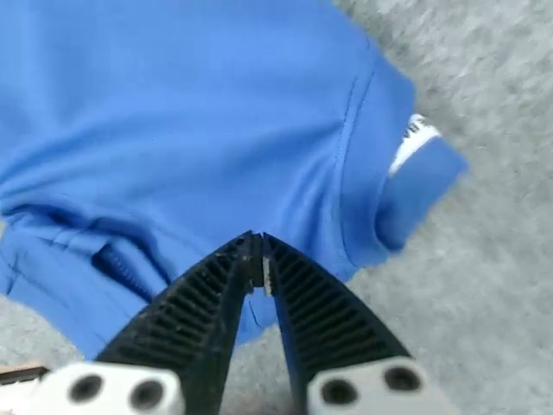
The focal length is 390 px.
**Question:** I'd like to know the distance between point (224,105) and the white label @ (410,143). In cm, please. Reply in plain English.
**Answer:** Somewhere around 7.4cm.

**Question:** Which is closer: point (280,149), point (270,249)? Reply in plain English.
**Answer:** Closer: point (270,249)

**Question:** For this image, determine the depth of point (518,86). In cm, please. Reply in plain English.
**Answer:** 14.4cm, roughly.

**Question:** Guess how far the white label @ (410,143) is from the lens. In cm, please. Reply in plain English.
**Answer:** Looks like 15.1cm.

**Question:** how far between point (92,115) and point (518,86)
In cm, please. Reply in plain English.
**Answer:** Somewhere around 16.6cm.

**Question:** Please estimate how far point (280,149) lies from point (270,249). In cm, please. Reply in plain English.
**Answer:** roughly 5.0cm

